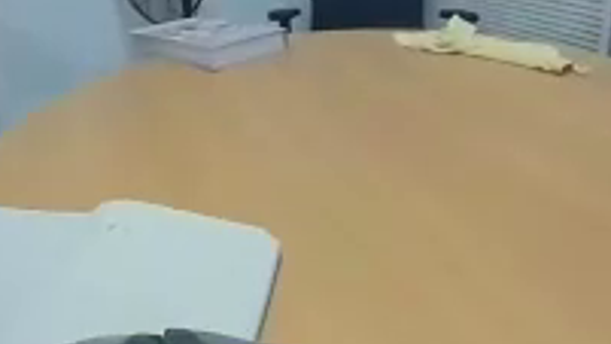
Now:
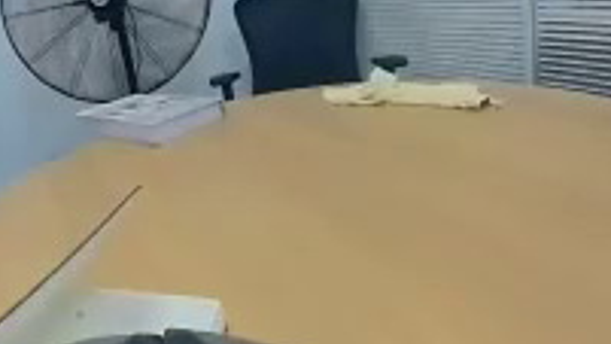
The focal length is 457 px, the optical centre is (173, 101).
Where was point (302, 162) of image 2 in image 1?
[368, 104]
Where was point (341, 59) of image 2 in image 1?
[408, 7]
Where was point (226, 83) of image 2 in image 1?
[285, 19]
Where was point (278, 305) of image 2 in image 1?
[341, 252]
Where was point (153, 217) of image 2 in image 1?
[206, 143]
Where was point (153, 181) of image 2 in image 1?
[207, 106]
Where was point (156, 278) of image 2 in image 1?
[207, 207]
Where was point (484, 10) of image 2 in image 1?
out of view
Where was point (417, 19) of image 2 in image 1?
out of view
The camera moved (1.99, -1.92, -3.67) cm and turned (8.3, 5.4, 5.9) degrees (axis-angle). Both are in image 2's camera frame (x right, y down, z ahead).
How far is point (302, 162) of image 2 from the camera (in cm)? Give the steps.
Match in image 1: (368, 104)
Lens distortion: too large to triangulate
Depth ≈ 57.8 cm
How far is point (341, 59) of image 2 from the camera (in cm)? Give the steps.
Match in image 1: (408, 7)
Lens distortion: too large to triangulate
Depth ≈ 174.0 cm
